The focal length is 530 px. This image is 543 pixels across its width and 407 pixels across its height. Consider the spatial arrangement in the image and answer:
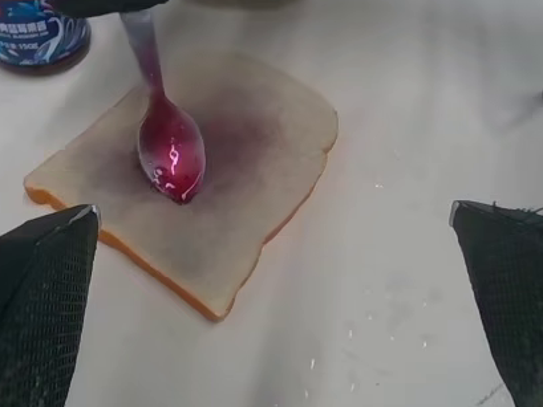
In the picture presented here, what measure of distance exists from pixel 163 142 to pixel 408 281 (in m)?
0.126

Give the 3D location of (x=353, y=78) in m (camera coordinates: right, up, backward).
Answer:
(0.048, 0.074, -0.310)

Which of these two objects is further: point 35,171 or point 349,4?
point 349,4

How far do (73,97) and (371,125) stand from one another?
0.163m

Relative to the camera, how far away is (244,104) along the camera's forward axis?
276 mm

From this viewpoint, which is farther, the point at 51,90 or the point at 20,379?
the point at 51,90

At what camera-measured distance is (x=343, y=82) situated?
0.307m

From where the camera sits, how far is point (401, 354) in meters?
0.223

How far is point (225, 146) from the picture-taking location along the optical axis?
0.840ft

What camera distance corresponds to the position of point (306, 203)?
0.259m

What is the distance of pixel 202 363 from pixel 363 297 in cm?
7.5

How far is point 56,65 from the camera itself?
0.285 m

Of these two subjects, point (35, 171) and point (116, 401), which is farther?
point (35, 171)

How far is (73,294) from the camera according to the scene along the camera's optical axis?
86mm

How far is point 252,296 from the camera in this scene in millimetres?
229

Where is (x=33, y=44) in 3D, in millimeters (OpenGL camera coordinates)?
(-122, 82, -257)

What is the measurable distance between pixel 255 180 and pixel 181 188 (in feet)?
0.121
